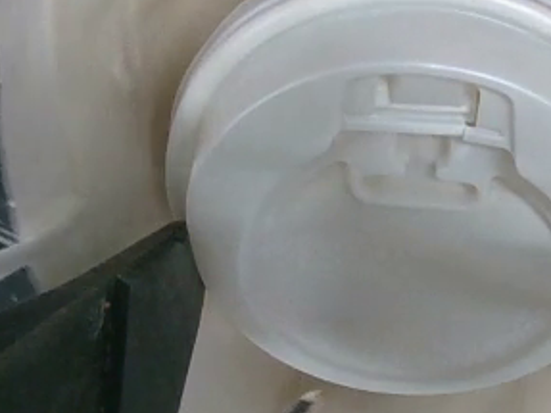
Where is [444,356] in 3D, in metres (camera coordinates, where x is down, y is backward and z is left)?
(0.028, -0.155, -0.032)

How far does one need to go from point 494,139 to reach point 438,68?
0.014m

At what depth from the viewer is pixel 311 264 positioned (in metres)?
0.147

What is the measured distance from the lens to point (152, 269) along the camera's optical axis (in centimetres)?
12.8

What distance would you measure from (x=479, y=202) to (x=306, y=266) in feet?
0.108

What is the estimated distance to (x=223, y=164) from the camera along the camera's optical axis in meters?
0.136

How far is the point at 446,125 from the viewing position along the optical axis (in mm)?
121

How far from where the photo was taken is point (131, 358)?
0.390 ft

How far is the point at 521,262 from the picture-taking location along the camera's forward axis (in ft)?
0.450

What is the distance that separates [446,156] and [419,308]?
0.034m

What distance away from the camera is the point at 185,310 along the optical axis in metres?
0.143

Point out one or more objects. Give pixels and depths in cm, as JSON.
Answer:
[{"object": "lidded cup", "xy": [419, 185], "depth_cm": 13.2}]

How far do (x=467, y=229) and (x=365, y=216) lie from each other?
17mm

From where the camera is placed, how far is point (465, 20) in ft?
0.388

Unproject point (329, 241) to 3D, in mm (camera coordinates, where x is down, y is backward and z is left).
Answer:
(6, -143, -10)
